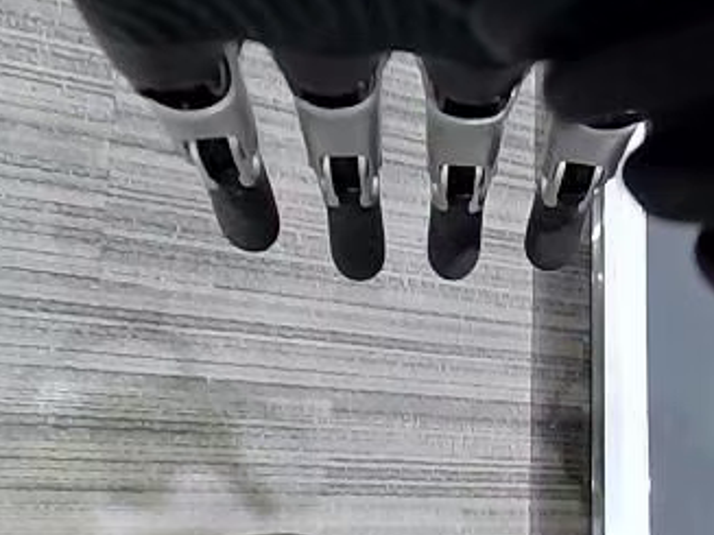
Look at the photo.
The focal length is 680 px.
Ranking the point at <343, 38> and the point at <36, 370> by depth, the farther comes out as the point at <36, 370>.
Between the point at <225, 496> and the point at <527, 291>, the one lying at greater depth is the point at <527, 291>.
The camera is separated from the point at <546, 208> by 169 mm.
